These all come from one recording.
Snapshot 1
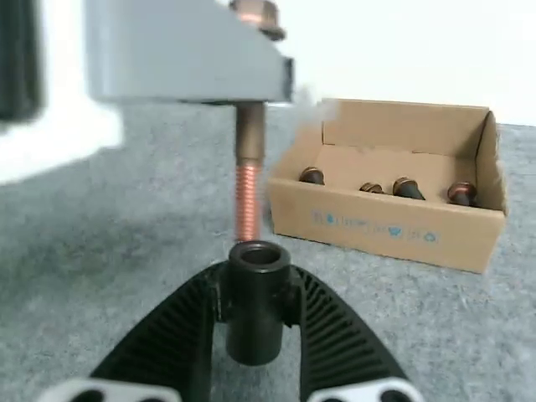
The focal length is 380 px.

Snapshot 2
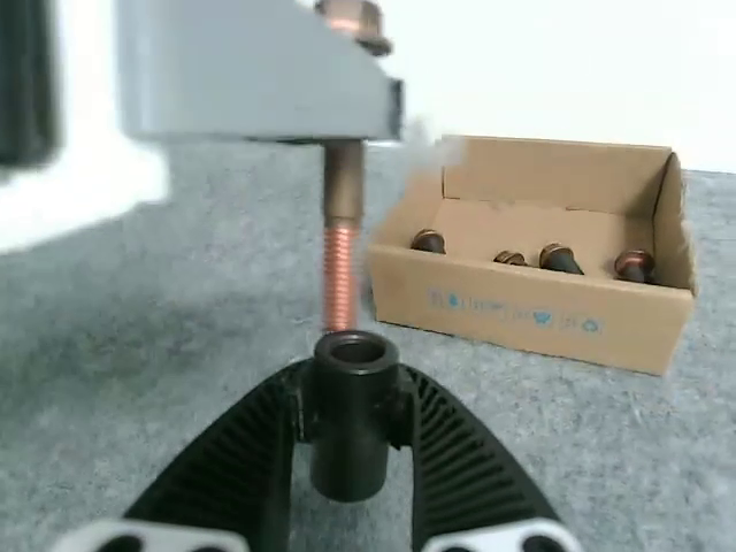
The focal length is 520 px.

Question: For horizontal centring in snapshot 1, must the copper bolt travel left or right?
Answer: left

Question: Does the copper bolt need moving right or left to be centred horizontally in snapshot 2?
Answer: left

